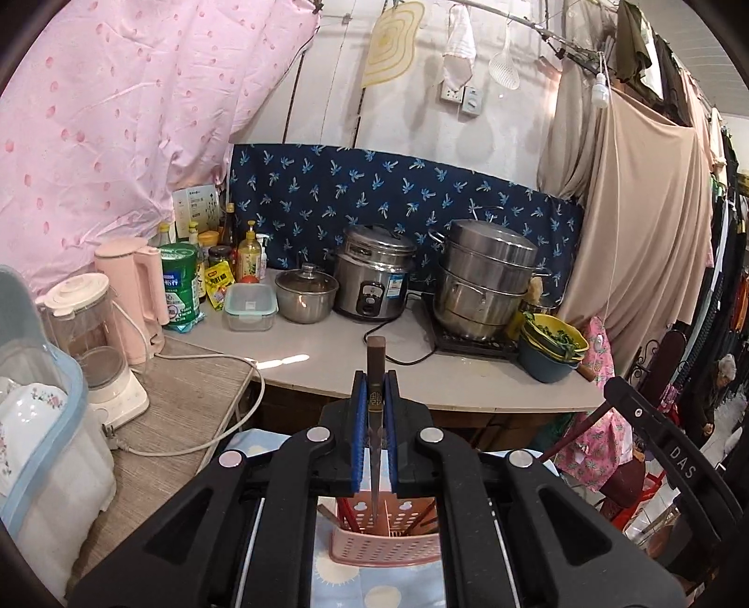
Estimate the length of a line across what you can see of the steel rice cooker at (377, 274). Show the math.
Real size ≈ 22.5 cm
Opposite edges: (335, 266), (407, 281)
Size in pixels = √((407 − 335)² + (281 − 266)²) = 74 px
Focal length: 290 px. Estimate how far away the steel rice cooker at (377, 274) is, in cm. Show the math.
Distance = focal length × real size / size in pixels = 290 × 22.5 / 74 = 88.2 cm
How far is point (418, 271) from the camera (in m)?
1.127
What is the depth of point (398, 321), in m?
0.948
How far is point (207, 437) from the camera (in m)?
0.370
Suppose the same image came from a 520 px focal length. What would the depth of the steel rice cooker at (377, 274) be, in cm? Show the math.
Distance = focal length × real size / size in pixels = 520 × 22.5 / 74 = 158.1 cm
